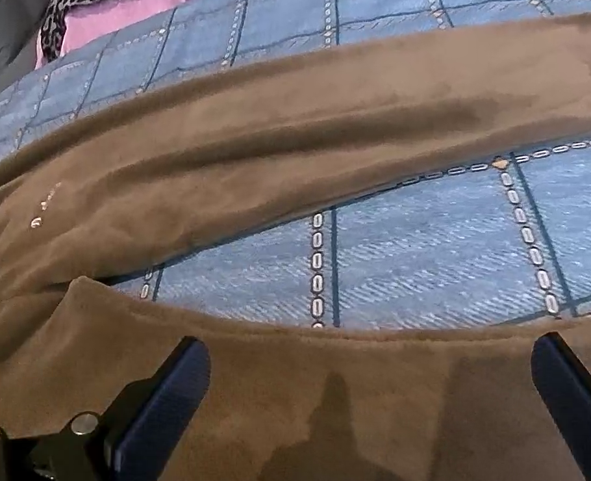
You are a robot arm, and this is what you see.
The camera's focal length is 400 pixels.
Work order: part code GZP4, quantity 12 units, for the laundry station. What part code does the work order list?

GZP4

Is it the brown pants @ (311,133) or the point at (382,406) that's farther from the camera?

brown pants @ (311,133)

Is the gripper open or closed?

open

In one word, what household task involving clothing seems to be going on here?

folding

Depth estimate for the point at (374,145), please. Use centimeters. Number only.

27.9

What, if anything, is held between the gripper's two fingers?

nothing is held

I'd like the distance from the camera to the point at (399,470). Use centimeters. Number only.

15.0

